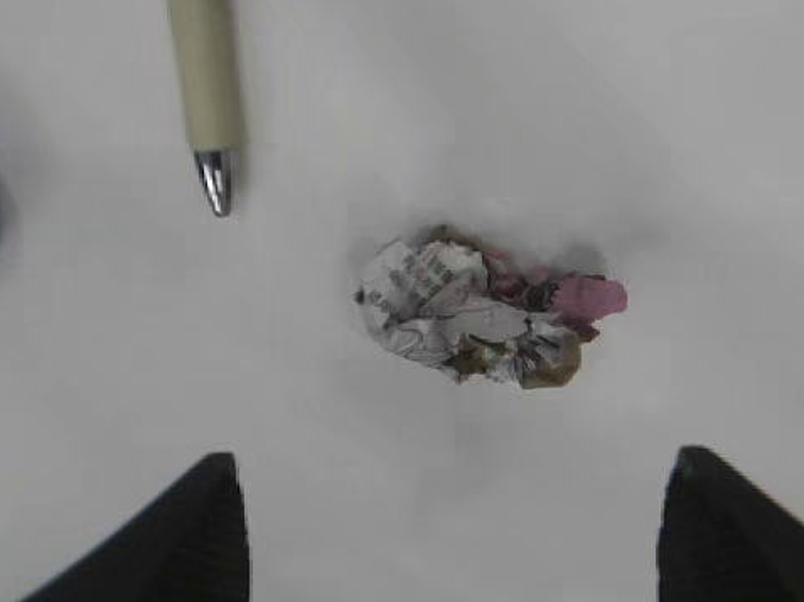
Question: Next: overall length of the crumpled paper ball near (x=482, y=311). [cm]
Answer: 5.8 cm

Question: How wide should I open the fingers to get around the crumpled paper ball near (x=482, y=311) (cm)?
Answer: 3.4 cm

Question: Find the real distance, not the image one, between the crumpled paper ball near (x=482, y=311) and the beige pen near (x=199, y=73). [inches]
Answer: 3.3 in

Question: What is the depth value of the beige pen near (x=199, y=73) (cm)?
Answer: 18.6 cm

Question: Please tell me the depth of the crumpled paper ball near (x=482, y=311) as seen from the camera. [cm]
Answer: 19.3 cm

